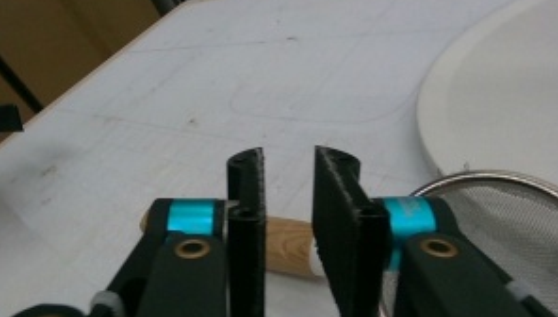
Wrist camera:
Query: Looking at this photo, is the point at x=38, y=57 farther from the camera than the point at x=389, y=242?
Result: yes
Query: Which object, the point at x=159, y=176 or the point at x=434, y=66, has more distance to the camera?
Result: the point at x=159, y=176
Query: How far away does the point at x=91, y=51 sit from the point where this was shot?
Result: 1.863 meters
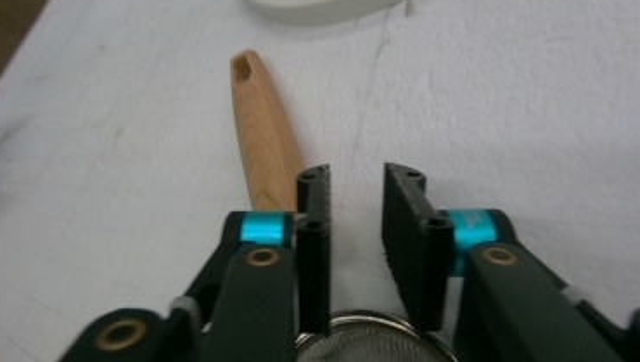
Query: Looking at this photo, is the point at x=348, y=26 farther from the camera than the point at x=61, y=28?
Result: no
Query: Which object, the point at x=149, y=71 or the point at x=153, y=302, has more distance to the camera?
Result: the point at x=149, y=71
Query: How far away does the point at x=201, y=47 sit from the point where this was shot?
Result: 0.236 meters
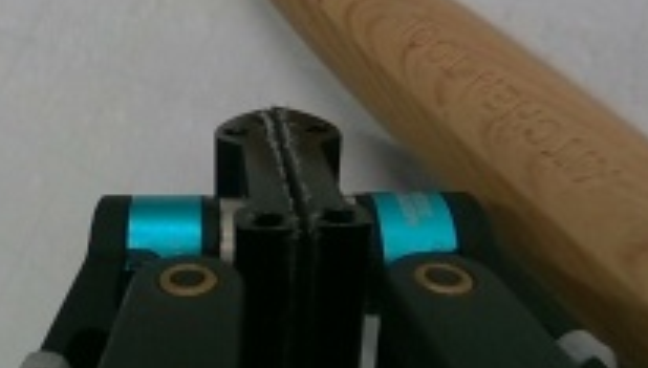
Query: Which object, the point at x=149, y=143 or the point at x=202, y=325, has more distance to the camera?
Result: the point at x=149, y=143
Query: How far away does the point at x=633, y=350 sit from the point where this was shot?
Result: 0.080 meters
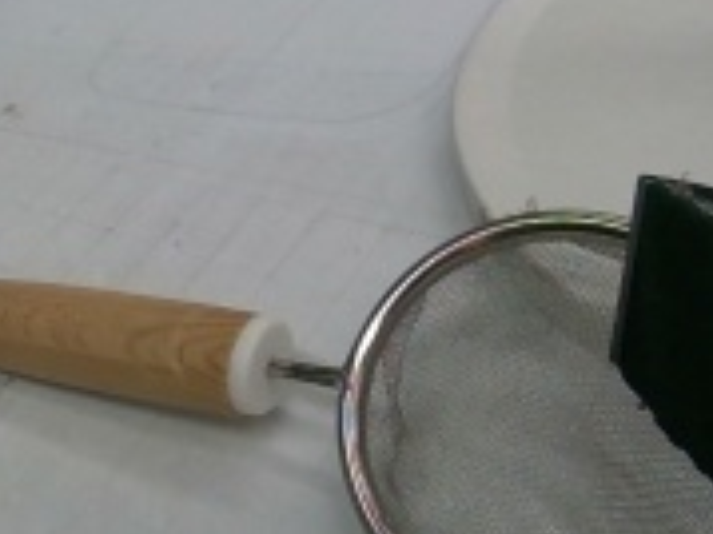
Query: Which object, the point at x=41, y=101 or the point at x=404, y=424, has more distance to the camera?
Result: the point at x=41, y=101
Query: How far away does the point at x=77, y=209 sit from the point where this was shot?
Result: 0.247 meters
